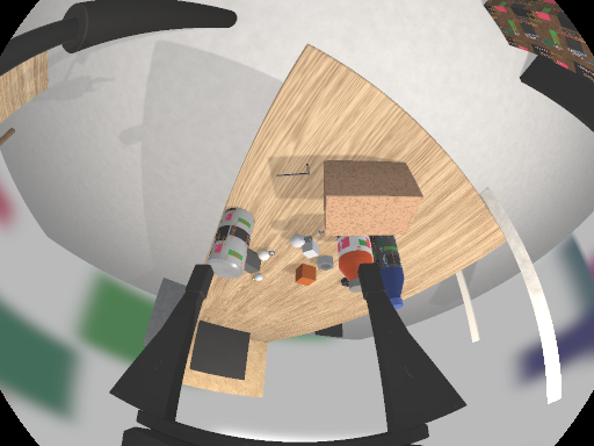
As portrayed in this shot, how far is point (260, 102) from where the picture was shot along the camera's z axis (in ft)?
2.963

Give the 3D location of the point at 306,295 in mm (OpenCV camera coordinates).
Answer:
(35, 256, 718)

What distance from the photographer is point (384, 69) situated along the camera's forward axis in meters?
0.723

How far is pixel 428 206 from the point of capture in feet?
1.183

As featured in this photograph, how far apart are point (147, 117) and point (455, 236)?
1.513 meters

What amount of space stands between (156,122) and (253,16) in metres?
0.795

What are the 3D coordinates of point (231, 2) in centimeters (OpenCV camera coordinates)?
(-27.5, -92.4, 51.2)

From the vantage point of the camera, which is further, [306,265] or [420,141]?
[306,265]

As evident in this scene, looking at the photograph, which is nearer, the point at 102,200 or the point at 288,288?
the point at 288,288

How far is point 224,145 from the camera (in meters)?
1.094

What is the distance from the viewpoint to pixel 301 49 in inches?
27.41

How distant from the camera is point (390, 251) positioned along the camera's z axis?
0.363m

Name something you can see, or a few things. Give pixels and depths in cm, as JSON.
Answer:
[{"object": "bulb", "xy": [299, 239], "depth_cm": 43.0}, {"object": "box", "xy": [369, 198], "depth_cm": 25.2}, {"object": "can", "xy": [231, 243], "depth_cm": 34.1}, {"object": "hex key", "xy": [296, 173], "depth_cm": 32.9}, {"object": "bottle", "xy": [352, 258], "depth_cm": 33.1}]

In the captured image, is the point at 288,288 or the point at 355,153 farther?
the point at 288,288

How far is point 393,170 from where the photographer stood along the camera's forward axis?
282mm

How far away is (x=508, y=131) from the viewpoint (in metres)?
0.771

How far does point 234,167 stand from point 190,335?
1239 mm

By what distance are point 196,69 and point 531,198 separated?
2774 millimetres
